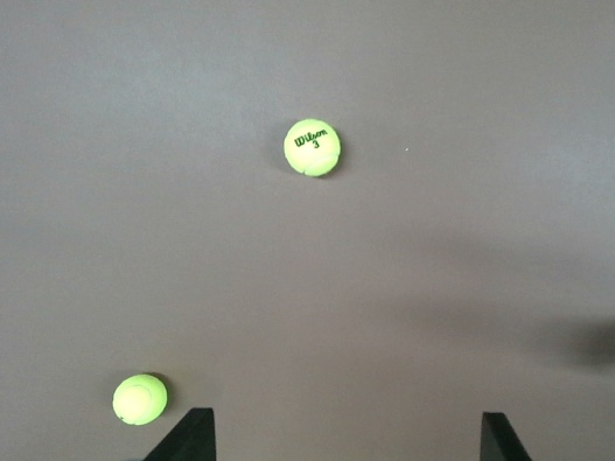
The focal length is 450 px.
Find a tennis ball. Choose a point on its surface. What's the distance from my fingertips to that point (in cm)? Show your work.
Where the fingertips would meet: pixel (348, 437), depth: about 16.4 cm
Tennis ball: pixel (312, 141), depth: about 53.4 cm
Ahead = object depth - fingertip depth = 53.4 - 16.4 = 37.0 cm
Right of the fingertips: about -6.6 cm
Down from the fingertips: about -21.0 cm
Distance = sqrt(ahead^2 + right^2 + down^2) = sqrt(37.0^2 + (-6.6)^2 + (-21.0)^2) = 43.1 cm
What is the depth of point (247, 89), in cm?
57.5
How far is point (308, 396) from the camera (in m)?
0.67
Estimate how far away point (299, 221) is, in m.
0.61
